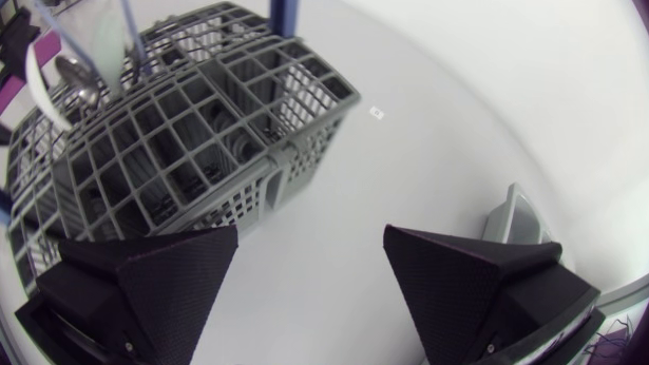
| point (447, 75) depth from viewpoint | 418 mm |
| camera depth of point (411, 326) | 196 mm |
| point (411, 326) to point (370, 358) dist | 51 mm |
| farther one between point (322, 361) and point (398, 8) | Point (398, 8) |
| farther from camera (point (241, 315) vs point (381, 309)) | Point (381, 309) |
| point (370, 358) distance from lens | 175 mm |
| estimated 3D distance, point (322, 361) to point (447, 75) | 521 mm |
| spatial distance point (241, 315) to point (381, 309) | 125 mm |
